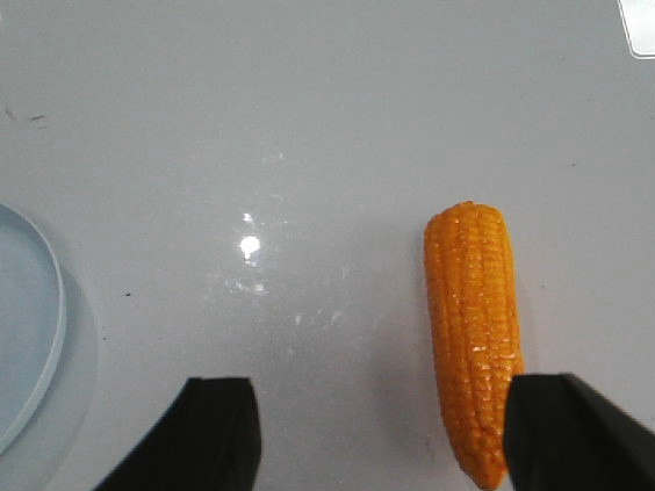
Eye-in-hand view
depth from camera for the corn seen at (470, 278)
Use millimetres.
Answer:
269 mm
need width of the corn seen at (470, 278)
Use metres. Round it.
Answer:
0.04 m
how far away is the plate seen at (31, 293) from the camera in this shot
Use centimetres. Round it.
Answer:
33 cm
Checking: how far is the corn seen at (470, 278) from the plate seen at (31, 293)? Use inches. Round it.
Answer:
10 in
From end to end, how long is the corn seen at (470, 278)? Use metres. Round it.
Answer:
0.13 m
